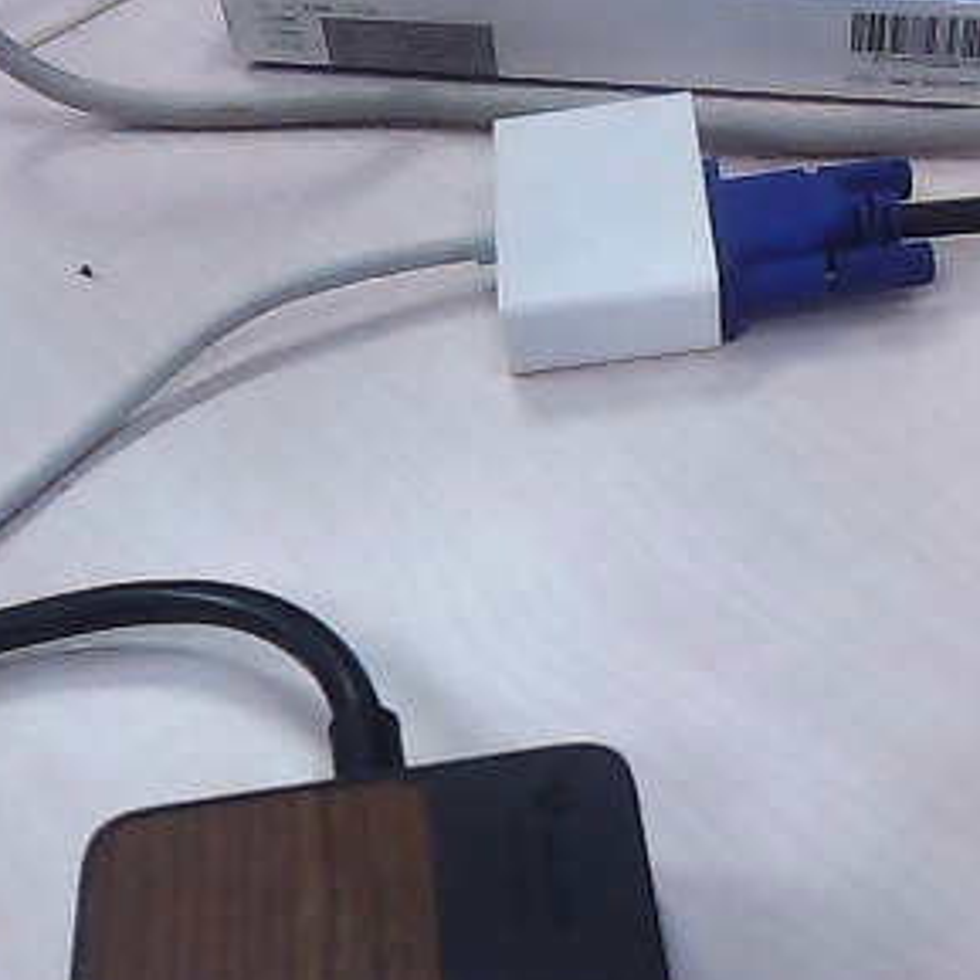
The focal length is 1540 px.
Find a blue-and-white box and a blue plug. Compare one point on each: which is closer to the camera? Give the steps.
Blue-and-white box: pixel (846, 5), depth ~ 29.8 cm
Blue plug: pixel (808, 235), depth ~ 27.1 cm
Depths: 27.1 < 29.8
Answer: blue plug
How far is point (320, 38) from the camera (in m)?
0.343
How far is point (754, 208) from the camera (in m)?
0.277
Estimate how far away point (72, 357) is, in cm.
30.4
